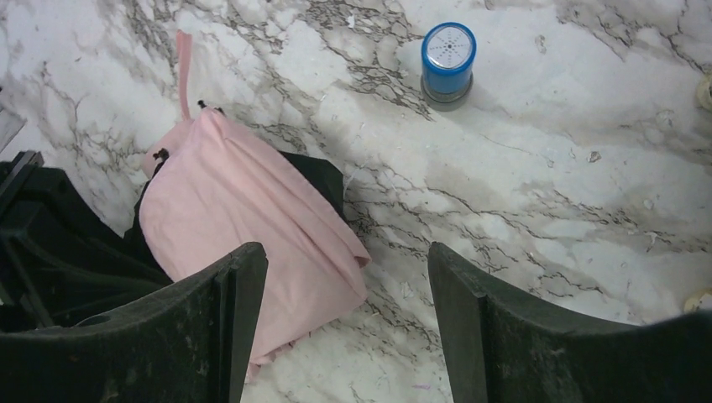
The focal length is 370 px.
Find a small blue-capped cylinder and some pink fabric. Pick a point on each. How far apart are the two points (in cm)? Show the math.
Small blue-capped cylinder: at (448, 49), depth ≈ 18.2 cm
Pink fabric: at (228, 197), depth ≈ 19.4 cm
Difference in the image plane ≈ 13.6 cm
Depth difference = 19.4 − 18.2 = 1.2 cm
Straight-line distance = √(difference in the image plane² + depth difference²) = √(13.6² + 1.2²) = 13.7 cm
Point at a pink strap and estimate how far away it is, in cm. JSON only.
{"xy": [184, 39], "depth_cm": 28.7}
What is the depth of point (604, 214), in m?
0.222
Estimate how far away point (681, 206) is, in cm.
21.3
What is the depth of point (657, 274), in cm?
21.6
